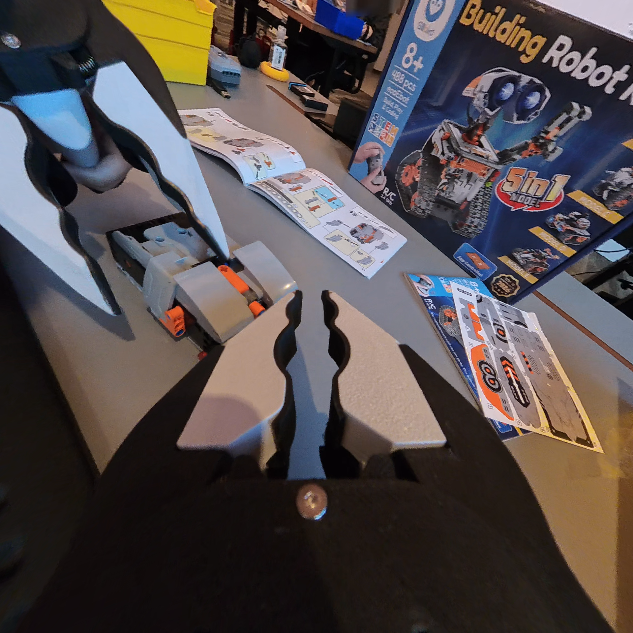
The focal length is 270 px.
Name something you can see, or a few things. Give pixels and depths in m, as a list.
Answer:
- sticker sheet (513,370): 0.271 m
- dark blue robot kit box (497,136): 0.287 m
- open instruction booklet (294,188): 0.335 m

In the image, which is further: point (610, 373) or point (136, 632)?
point (610, 373)

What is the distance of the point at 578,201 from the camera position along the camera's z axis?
0.262 m

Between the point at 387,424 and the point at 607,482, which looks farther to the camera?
the point at 607,482

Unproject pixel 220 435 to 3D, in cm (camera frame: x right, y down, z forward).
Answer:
(-2.4, 2.9, 6.6)

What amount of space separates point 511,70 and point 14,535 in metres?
0.468

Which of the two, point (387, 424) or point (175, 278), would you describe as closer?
point (387, 424)

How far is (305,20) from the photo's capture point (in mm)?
1640

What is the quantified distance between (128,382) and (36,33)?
0.543ft

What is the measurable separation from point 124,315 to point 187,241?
0.065m

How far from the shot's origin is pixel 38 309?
0.163 meters

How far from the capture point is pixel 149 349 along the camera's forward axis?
0.170 metres

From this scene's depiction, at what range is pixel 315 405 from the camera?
0.184m

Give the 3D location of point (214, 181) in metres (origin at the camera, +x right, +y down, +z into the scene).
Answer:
(-0.117, -0.155, 0.305)

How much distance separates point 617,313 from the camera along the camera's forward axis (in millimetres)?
458

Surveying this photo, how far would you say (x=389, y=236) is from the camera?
0.354 m

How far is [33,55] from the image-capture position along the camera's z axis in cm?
11.5

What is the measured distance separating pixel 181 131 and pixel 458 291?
310 millimetres
